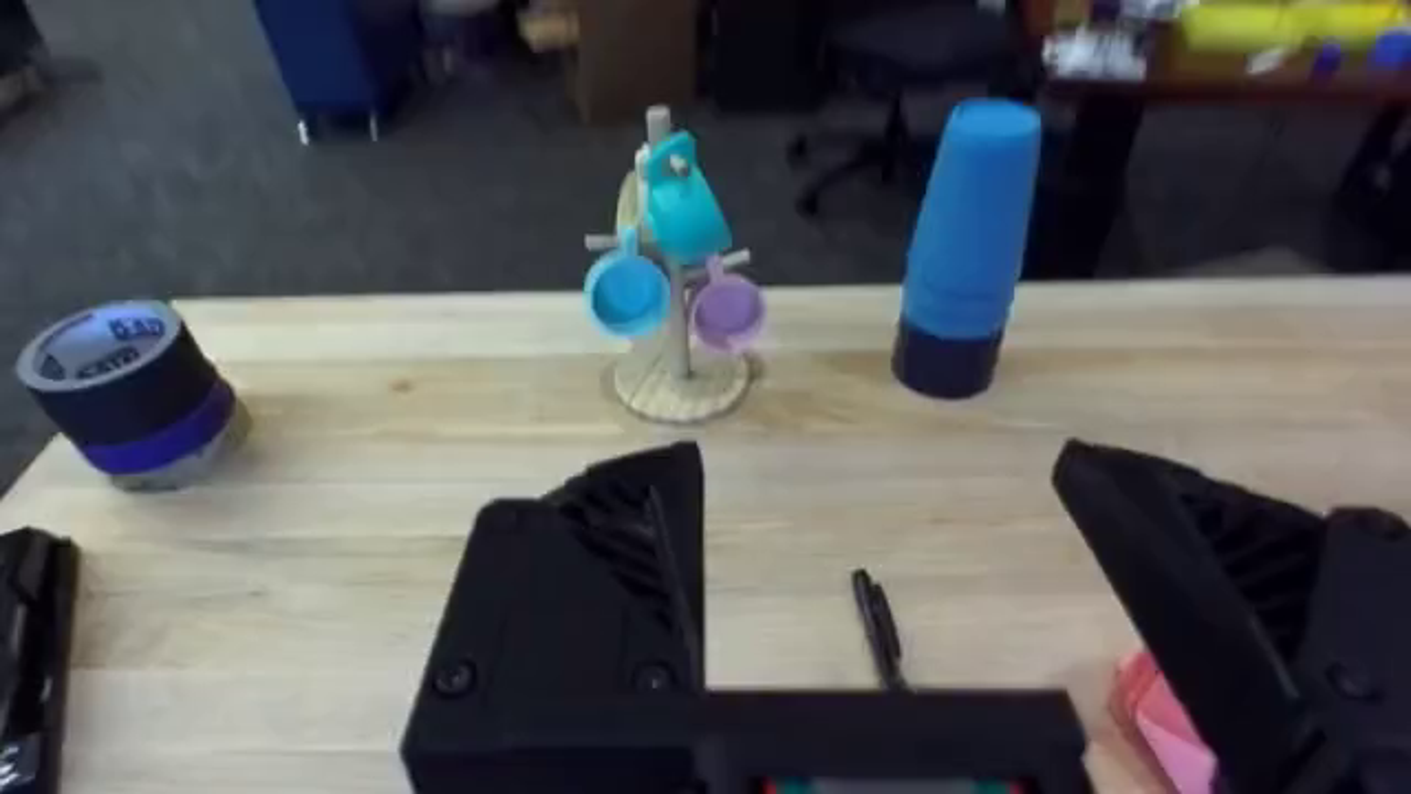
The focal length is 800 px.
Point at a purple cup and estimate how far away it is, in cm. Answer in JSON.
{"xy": [728, 307], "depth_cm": 57.5}
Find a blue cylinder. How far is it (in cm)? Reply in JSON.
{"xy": [973, 223], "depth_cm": 50.0}
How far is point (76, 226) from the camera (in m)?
2.739
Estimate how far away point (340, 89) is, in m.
3.082
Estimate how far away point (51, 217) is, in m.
2.803
